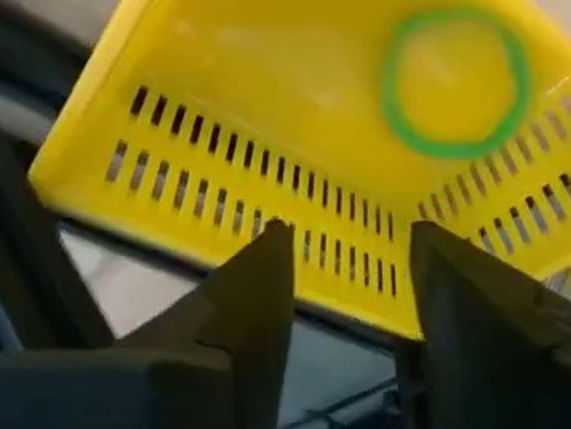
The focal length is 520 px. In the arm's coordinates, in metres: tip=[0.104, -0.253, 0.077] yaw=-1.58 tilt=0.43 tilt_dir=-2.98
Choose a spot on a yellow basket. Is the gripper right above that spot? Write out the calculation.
Yellow basket: pixel (272, 85)
Spot straight below the gripper: (318, 31)
Error right in the picture ≈ -0.016 m
Error up in the picture ≈ -0.021 m
Picture right, in the arm's axes = (cos(yaw), sin(yaw)) = (cos(-1.58), sin(-1.58)) = (-0.009, -1.000)
Picture up, in the arm's axes = (-sin(yaw), cos(yaw)) = (1.000, -0.009)
Move = error right × picture right + error up × picture up = -0.016 × (-0.009, -1.000) + (-0.021) × (1.000, -0.009) = (-0.021, 0.016) m
Target = tip + move = (0.104, -0.253) + (-0.021, 0.016) = (0.083, -0.237) m
Length of the move = √((-0.021)² + 0.016²) = 0.026 m
Lined up (within 0.02 m)? 0.026 ≥ 0.02, so no
